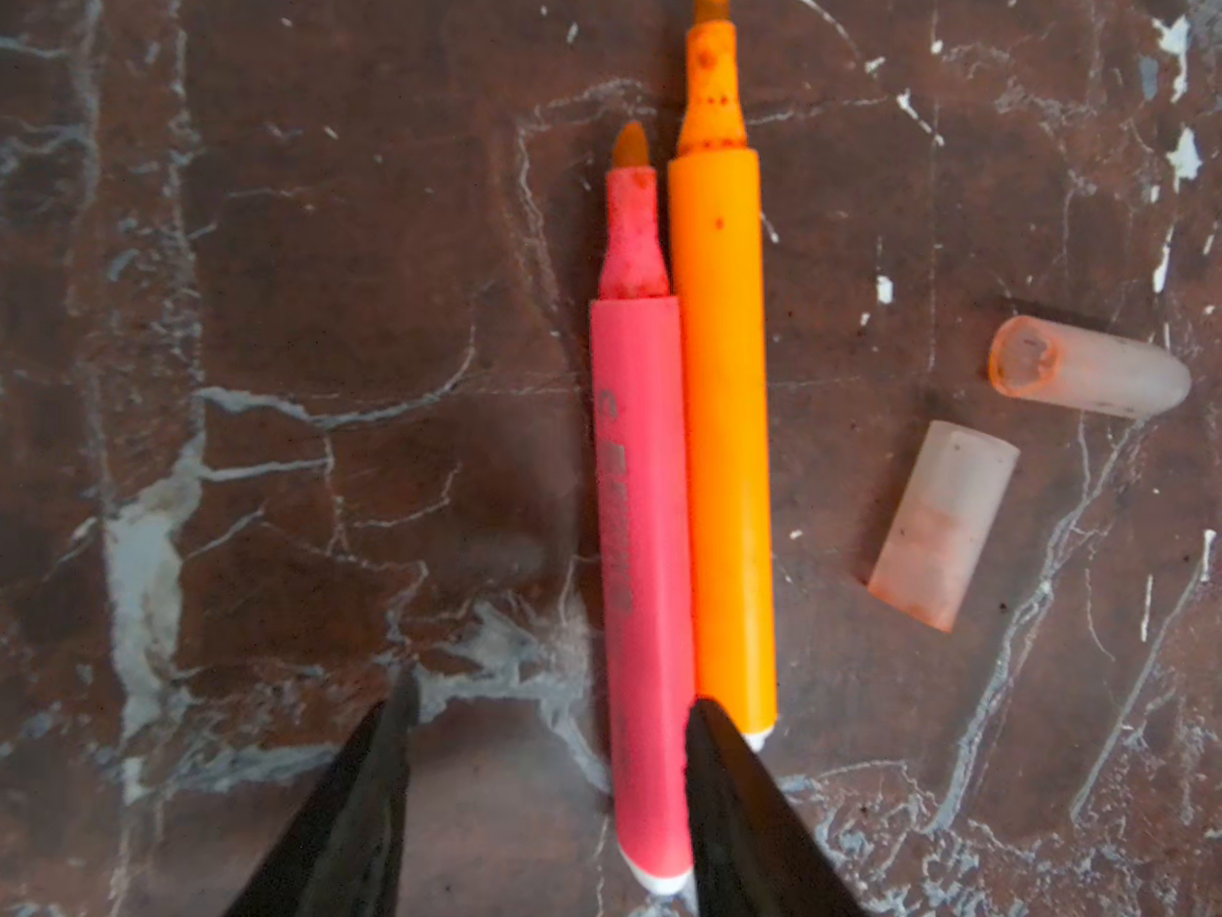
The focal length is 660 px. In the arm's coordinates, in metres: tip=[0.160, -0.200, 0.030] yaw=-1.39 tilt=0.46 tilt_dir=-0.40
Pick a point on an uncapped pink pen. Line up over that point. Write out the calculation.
Uncapped pink pen: pixel (643, 572)
Going straight down, the gripper lands at: (504, 655)
Error right in the image ≈ 0.020 m
Error up in the image ≈ 0.017 m
Image right, in the arm's axes = (cos(yaw), sin(yaw)) = (cos(-1.39), sin(-1.39)) = (0.180, -0.984)
Image up, in the arm's axes = (-sin(yaw), cos(yaw)) = (0.984, 0.180)
Move = error right · image right + error up · image up = 0.020 · (0.180, -0.984) + 0.017 · (0.984, 0.180) = (0.020, -0.017) m
New position = tip + move = (0.160, -0.200) + (0.020, -0.017) = (0.180, -0.217) m
Distance to move = √(0.020² + (-0.017)²) = 0.026 m
Lined up to begin with (within 0.02 m)? 0.026 ≥ 0.02, so no
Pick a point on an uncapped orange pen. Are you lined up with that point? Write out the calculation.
Uncapped orange pen: pixel (728, 430)
Going straight down, the gripper lands at: (504, 655)
Error right in the image ≈ 0.035 m
Error up in the image ≈ 0.038 m
Image right, in the arm's axes = (cos(yaw), sin(yaw)) = (cos(-1.39), sin(-1.39)) = (0.180, -0.984)
Image up, in the arm's axes = (-sin(yaw), cos(yaw)) = (0.984, 0.180)
Move = error right · image right + error up · image up = 0.035 · (0.180, -0.984) + 0.038 · (0.984, 0.180) = (0.044, -0.028) m
New position = tip + move = (0.160, -0.200) + (0.044, -0.028) = (0.204, -0.228) m
Distance to move = √(0.044² + (-0.028)²) = 0.052 m
Lined up (within 0.02 m)? 0.052 ≥ 0.02, so no
